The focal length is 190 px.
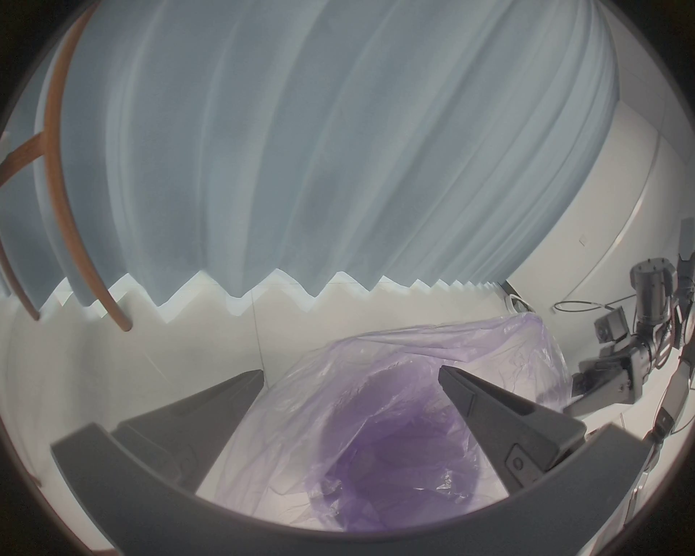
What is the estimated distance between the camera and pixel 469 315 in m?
0.877

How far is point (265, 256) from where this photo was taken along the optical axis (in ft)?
1.297

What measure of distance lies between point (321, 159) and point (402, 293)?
0.589m

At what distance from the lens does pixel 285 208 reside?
1.136ft

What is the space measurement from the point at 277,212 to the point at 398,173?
0.974 feet

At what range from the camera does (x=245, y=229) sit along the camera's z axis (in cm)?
28.5

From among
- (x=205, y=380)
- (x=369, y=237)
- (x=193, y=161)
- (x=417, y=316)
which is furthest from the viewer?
(x=417, y=316)

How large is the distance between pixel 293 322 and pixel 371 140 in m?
0.425

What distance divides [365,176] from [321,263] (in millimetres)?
220

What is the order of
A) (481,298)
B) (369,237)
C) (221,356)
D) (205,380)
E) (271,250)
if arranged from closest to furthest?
(205,380)
(221,356)
(271,250)
(369,237)
(481,298)

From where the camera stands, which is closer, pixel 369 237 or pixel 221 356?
pixel 221 356

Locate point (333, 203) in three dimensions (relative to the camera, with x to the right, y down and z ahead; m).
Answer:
(-0.028, -0.146, 0.351)

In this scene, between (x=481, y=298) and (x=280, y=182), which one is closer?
(x=280, y=182)

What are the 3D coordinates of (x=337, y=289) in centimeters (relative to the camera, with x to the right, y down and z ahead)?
(-3.3, 3.4, 60.4)

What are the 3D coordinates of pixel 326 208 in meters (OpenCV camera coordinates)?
(-0.041, -0.141, 0.361)

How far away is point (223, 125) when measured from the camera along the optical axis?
0.190 meters

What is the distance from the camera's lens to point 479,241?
747 millimetres

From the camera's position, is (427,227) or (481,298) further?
(481,298)

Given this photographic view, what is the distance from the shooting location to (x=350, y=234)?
37.4cm

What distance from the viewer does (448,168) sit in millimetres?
364

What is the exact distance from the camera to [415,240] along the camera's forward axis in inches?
23.29

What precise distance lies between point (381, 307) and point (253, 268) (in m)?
0.428

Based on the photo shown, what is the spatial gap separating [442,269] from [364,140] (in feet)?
2.205
